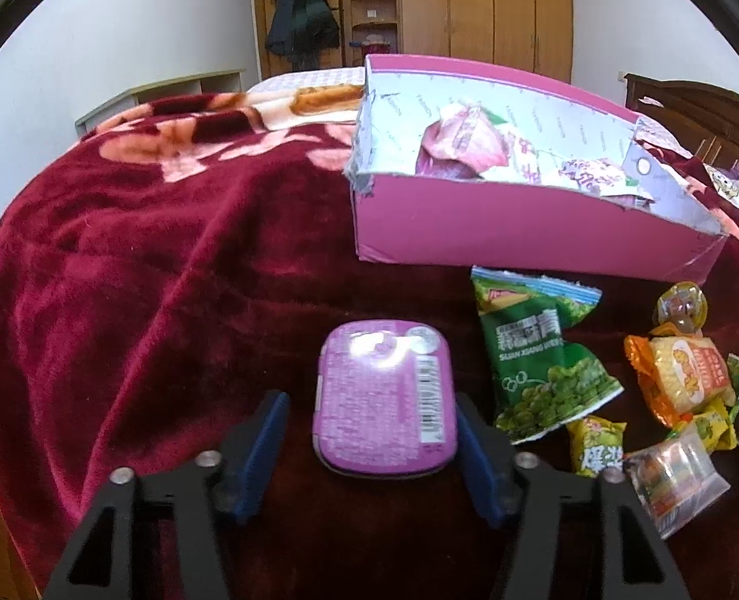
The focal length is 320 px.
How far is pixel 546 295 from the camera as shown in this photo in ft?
0.363

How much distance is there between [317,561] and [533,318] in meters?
0.114

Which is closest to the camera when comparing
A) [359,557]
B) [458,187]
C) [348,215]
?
[359,557]

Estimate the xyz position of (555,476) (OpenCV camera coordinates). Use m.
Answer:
(0.049, 0.045, 0.062)

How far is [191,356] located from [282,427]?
0.168 feet

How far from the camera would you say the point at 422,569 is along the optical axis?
6.8 cm

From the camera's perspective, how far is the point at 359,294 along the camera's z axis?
0.457 ft

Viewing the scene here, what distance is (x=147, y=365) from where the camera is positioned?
0.101 metres

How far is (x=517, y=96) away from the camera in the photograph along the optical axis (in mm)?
209

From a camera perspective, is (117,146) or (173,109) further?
(173,109)

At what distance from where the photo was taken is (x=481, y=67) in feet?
0.640

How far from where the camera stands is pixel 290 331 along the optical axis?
12.8cm

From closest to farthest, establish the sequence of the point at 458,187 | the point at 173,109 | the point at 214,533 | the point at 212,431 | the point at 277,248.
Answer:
1. the point at 214,533
2. the point at 212,431
3. the point at 458,187
4. the point at 277,248
5. the point at 173,109

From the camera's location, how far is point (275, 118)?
15.08 inches

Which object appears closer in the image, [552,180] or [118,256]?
[118,256]

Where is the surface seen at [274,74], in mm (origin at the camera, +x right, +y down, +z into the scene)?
(-977, -2394, 2576)

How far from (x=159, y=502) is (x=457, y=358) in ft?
0.379

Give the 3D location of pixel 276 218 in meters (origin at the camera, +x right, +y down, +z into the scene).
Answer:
(-0.052, -0.046, 0.168)

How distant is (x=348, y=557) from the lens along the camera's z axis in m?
0.071

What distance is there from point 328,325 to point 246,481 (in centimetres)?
7.5

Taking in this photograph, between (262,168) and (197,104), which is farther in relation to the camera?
(197,104)

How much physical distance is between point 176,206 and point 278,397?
0.510 feet

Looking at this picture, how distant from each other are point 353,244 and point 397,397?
0.087 m
